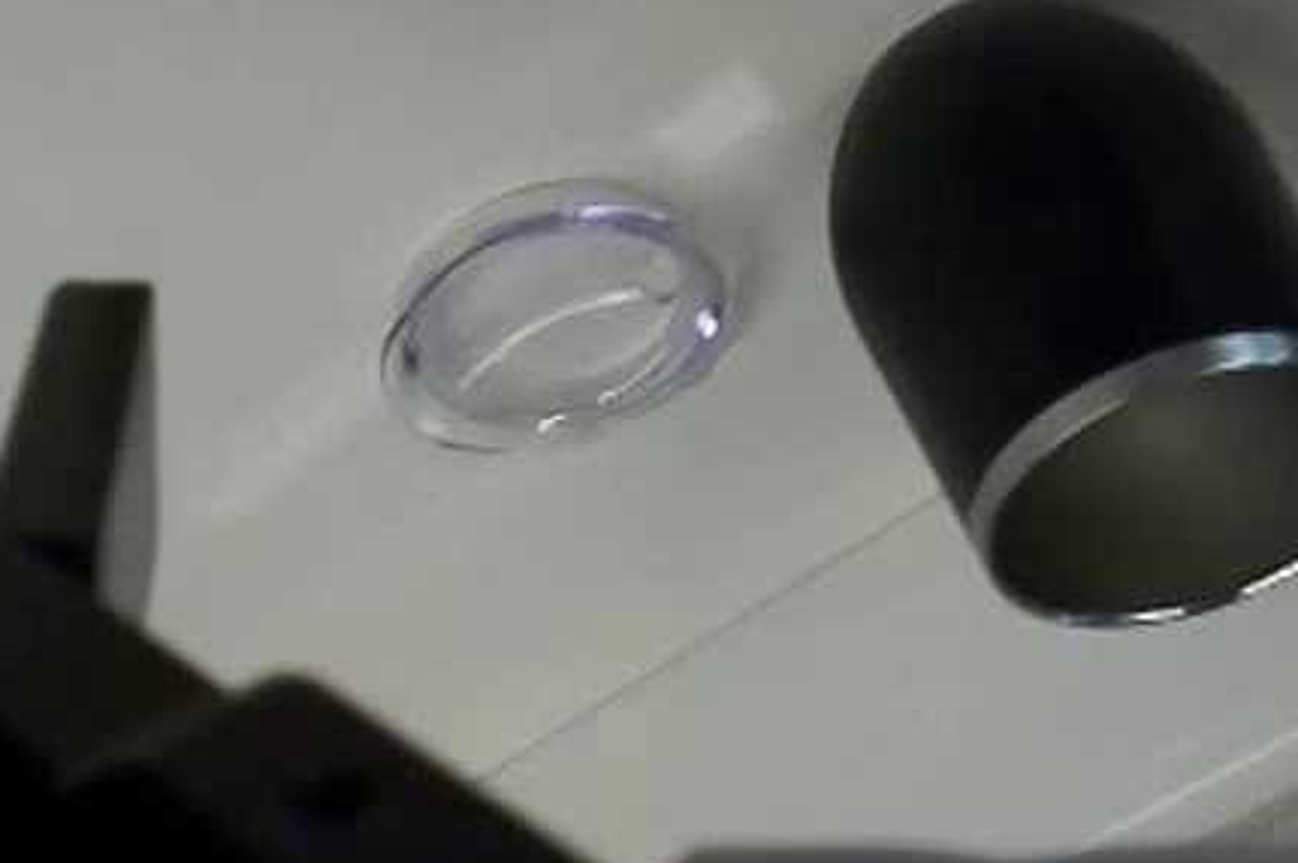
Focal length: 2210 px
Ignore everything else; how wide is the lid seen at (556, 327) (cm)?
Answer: Probably around 8 centimeters.
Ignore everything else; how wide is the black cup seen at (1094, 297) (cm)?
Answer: Probably around 8 centimeters.
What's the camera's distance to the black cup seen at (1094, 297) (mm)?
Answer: Approximately 393 millimeters.
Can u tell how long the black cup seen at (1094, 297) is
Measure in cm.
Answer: About 13 centimeters, I think.
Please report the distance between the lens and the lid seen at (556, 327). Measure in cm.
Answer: Estimated at 52 centimeters.
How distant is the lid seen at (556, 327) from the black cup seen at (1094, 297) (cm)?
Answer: 15 centimeters
